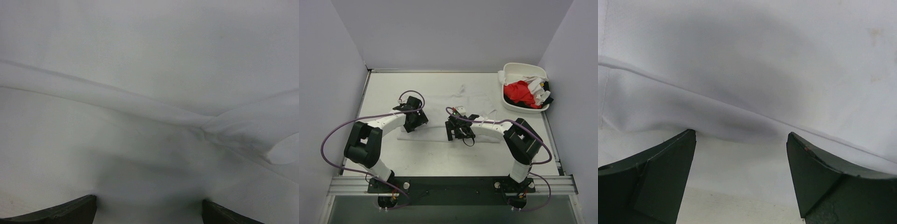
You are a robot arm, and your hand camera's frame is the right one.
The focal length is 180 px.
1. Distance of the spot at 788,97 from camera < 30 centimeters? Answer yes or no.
yes
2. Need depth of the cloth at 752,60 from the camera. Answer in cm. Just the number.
14.2
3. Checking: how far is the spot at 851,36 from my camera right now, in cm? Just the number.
15.0
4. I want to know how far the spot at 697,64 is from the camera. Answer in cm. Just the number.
13.4
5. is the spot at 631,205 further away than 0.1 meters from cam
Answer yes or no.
no
